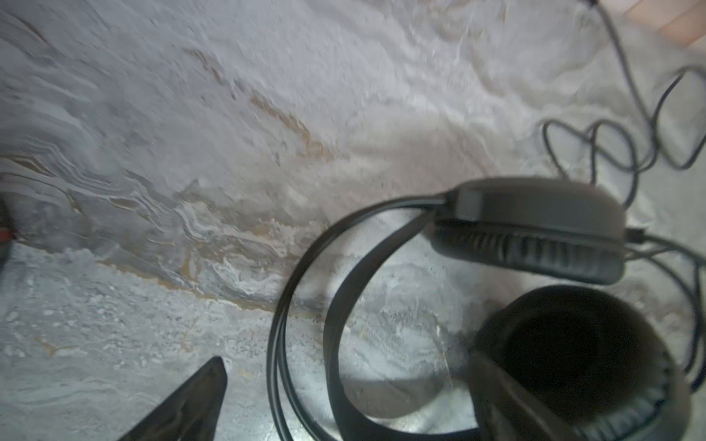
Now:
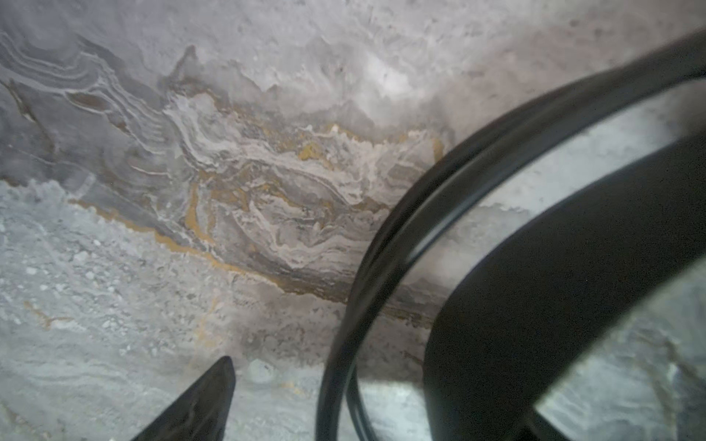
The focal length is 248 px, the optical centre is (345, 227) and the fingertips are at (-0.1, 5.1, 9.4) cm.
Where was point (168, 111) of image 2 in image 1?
[177, 209]
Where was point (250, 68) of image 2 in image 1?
[229, 190]
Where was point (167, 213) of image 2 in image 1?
[168, 266]
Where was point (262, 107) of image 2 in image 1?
[234, 209]
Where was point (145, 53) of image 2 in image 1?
[168, 180]
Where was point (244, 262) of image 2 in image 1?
[217, 293]
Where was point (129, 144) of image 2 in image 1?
[148, 227]
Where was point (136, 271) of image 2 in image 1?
[139, 305]
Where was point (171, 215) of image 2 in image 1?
[171, 267]
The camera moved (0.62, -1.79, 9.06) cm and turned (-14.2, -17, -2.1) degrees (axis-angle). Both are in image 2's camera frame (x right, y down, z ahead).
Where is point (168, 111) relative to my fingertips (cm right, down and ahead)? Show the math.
Match in image 1: (177, 209)
Lens distortion: small
Corrected for the turn = (177, 209) rotated by (14.2, 17, 2.1) degrees = (265, 147)
Parallax in x = 265 − 168 = 97 px
Pixels from centre = 265 − 345 = -80 px
Depth = (focal length × move right − pixels from centre × move ahead) / parallax = (248 × 0.62 − (-80) × 9.06) / 97 = (153.76 − (-724.8)) / 97 = 878.56 / 97 = 9.1 cm
Right of the camera ≈ -6.5 cm
Down from the camera ≈ -4.0 cm
Offset = (right, down, depth) − fingertips = (-6.5, -4.0, 9.1) − (-0.1, 5.1, 9.4) = (-6.4, -9.1, -0.3) cm
Between the fingers? no
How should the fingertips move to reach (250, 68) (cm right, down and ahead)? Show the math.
Match in image 1: (229, 190)
Lens distortion: small
Corrected for the turn = (229, 190) rotated by (14.2, 17, 2.1) degrees = (308, 126)
Parallax in x = 308 − 250 = 58 px
Pixels from centre = 308 − 345 = -37 px
Depth = (focal length × move right − pixels from centre × move ahead) / parallax = (248 × 0.62 − (-37) × 9.06) / 58 = (153.76 − (-335.22)) / 58 = 488.98 / 58 = 8.4 cm
Right of the camera ≈ -3.2 cm
Down from the camera ≈ -5.1 cm
Offset = (right, down, depth) − fingertips = (-3.2, -5.1, 8.4) − (-0.1, 5.1, 9.4) = (-3.1, -10.2, -1.0) cm
Between the fingers? no
